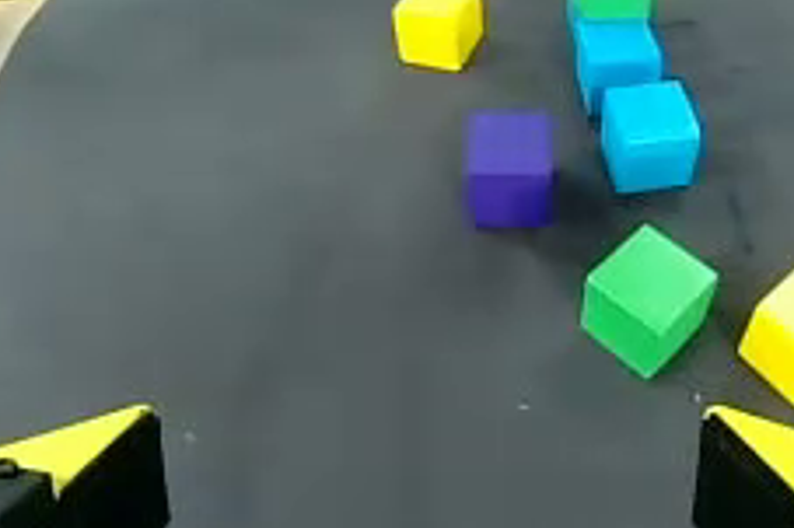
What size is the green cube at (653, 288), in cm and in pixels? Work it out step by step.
True span ~ 3.9 cm
Endpoints: (605, 347), (685, 250)
Span in pixels = sqrt((685 - 605)**2 + (347 - 250)**2) = 126 px
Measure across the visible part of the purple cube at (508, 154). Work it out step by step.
True span ~ 4.2 cm
Endpoints: (508, 113), (508, 229)
Span in pixels = 229 - 113 = 116 px
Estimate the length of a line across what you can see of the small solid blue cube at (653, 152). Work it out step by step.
True span ~ 3.9 cm
Endpoints: (644, 87), (659, 191)
Span in pixels = sqrt((659 - 644)**2 + (191 - 87)**2) = 105 px
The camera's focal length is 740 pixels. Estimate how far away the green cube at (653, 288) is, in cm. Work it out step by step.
Distance = focal length * true span / span in pixels = 740 * 3.9 / 126 = 22.9 cm
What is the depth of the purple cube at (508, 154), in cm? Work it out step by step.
Distance = focal length * true span / span in pixels = 740 * 4.2 / 116 = 26.8 cm
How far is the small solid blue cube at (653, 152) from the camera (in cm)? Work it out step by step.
Distance = focal length * true span / span in pixels = 740 * 3.9 / 105 = 27.5 cm
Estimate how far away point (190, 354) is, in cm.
24.4
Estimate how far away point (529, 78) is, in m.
0.330
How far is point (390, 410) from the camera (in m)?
0.225
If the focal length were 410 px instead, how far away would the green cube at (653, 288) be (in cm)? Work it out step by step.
Distance = focal length * true span / span in pixels = 410 * 3.9 / 126 = 12.7 cm
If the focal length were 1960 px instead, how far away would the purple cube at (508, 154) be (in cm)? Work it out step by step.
Distance = focal length * true span / span in pixels = 1960 * 4.2 / 116 = 71.0 cm
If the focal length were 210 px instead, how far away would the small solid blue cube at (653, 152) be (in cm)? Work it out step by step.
Distance = focal length * true span / span in pixels = 210 * 3.9 / 105 = 7.8 cm
